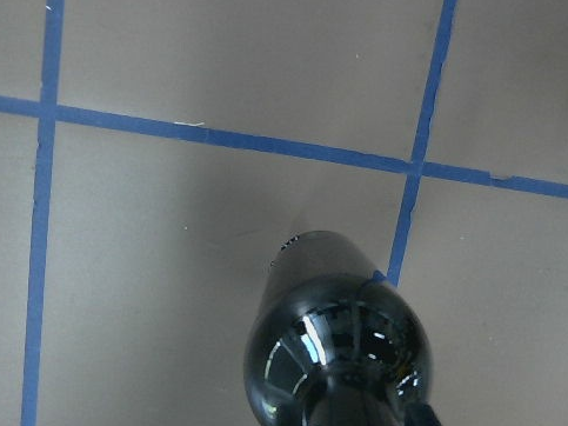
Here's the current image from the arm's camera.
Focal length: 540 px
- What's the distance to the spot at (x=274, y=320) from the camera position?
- 8.0 inches
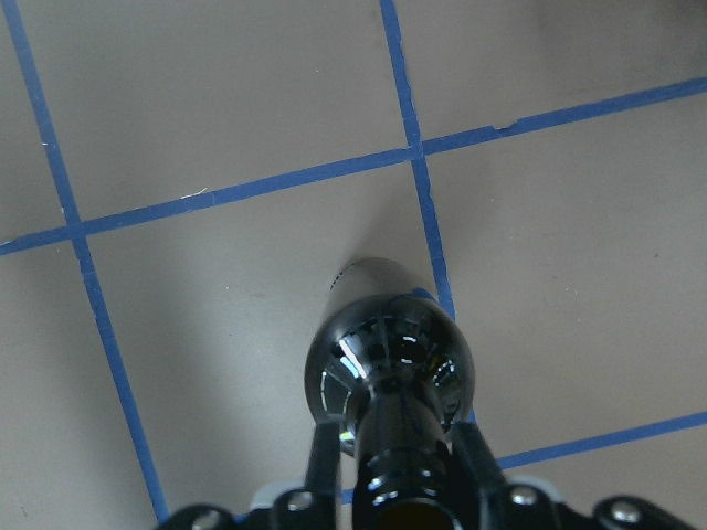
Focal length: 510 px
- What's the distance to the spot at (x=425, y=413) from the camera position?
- 6.3 inches
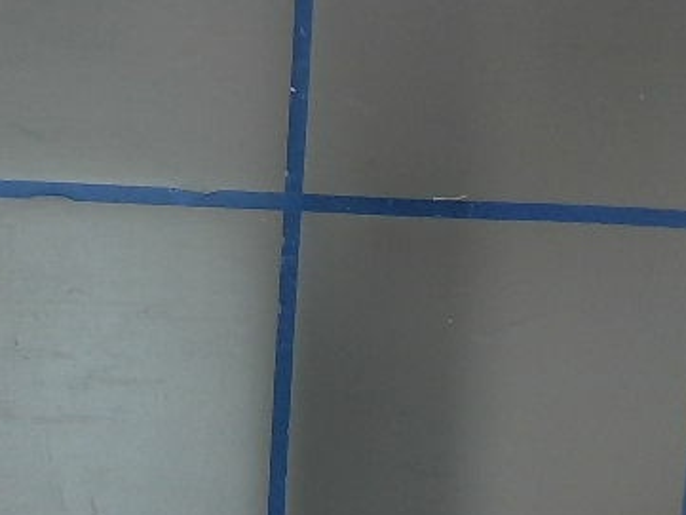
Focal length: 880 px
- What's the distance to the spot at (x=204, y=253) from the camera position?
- 19.1 inches
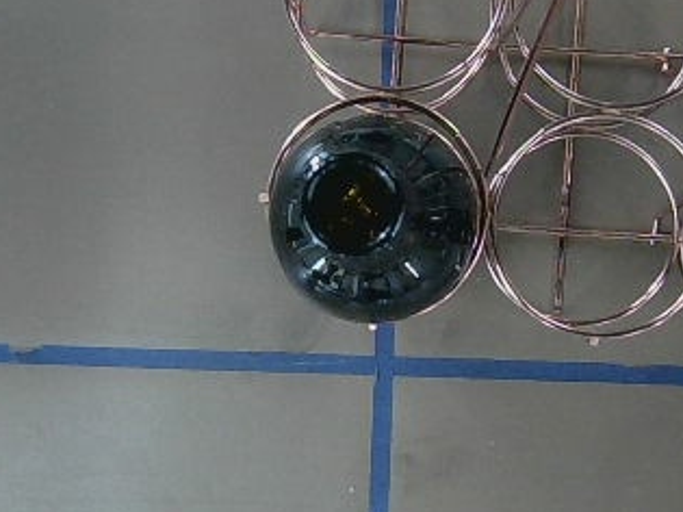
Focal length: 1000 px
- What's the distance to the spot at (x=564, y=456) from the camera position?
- 19.4 inches
